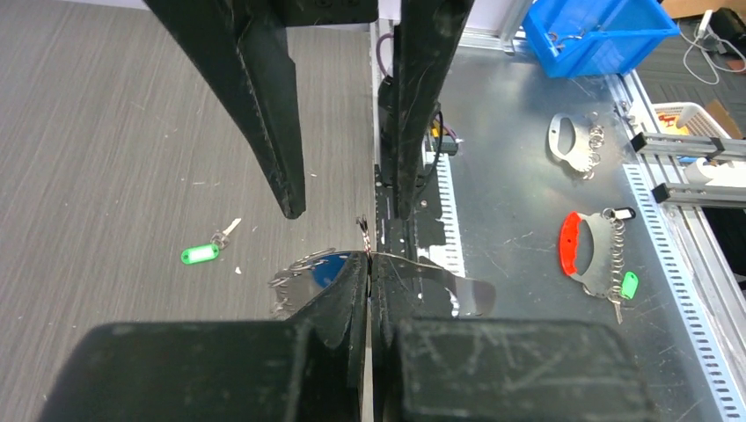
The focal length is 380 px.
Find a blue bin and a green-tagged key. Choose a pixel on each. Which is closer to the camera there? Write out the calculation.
Blue bin: pixel (591, 37), depth ~ 68.9 cm
Green-tagged key: pixel (201, 254), depth ~ 51.3 cm
Depths: 51.3 < 68.9
Closer to the camera: green-tagged key
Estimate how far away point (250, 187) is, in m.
0.575
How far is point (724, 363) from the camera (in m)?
0.545
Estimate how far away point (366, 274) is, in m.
0.116
